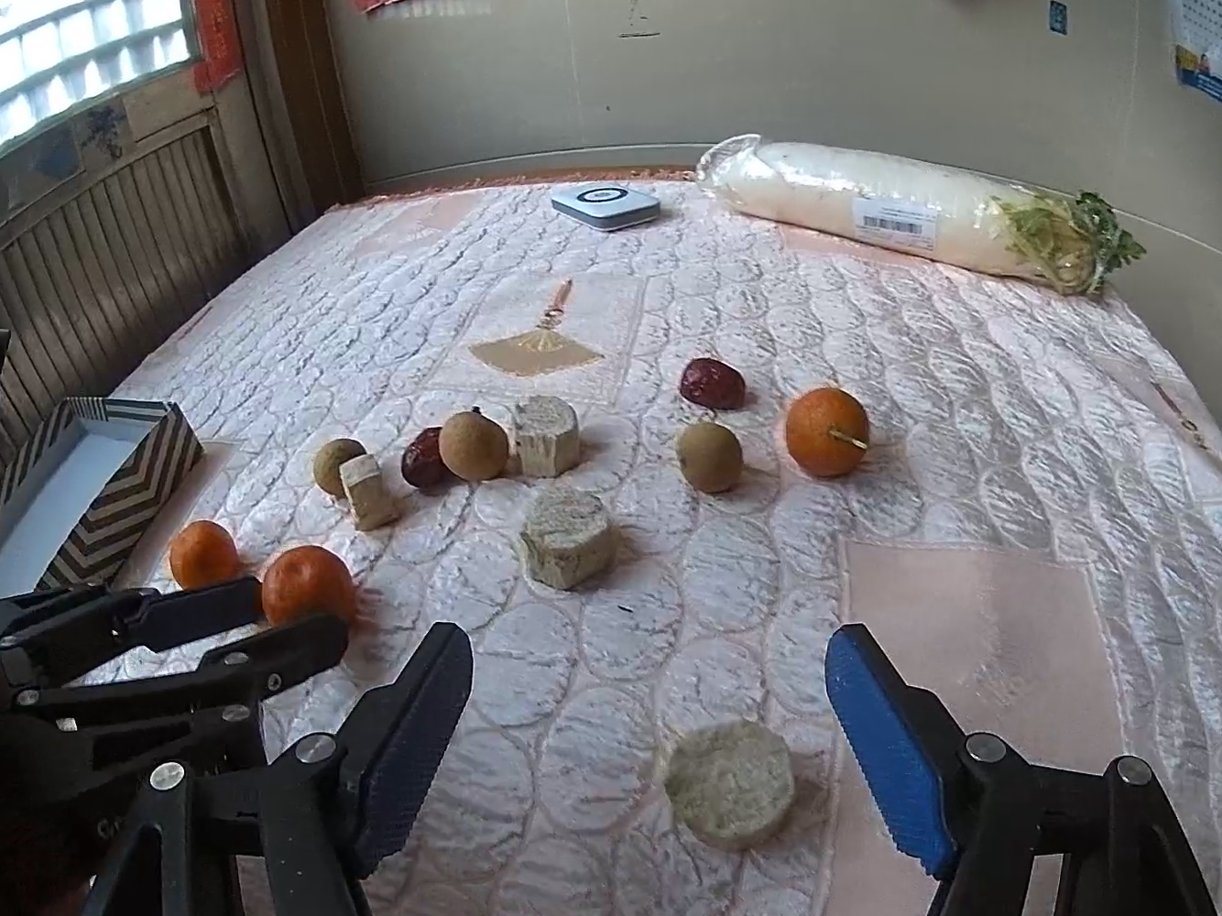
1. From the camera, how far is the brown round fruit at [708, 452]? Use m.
Roughly 0.195 m from the viewpoint.
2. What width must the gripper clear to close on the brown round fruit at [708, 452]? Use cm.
Probably around 2.3 cm.
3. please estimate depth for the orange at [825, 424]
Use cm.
Somewhere near 19.3 cm.
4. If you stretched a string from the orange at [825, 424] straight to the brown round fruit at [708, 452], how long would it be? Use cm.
Around 4.4 cm.
